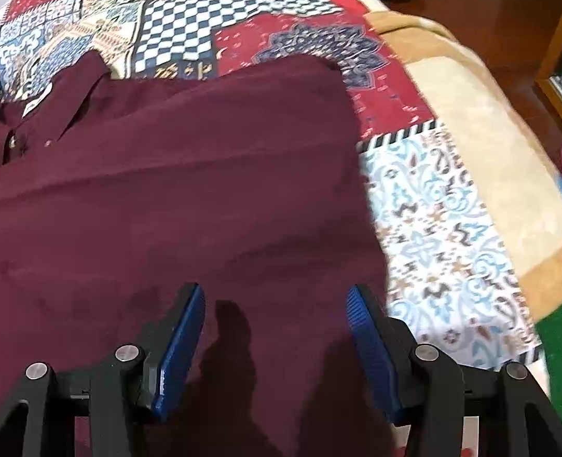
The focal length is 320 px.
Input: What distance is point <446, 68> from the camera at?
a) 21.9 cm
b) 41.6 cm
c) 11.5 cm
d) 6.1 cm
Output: a)
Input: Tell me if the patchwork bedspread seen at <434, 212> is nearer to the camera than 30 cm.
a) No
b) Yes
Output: b)
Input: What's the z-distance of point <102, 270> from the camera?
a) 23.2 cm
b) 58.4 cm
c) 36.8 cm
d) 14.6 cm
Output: d)
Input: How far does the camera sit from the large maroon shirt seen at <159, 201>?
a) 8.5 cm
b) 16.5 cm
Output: b)
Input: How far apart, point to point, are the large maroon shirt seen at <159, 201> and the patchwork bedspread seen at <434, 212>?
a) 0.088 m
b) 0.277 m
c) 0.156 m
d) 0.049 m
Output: c)
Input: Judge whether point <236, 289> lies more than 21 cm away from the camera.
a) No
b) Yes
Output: a)
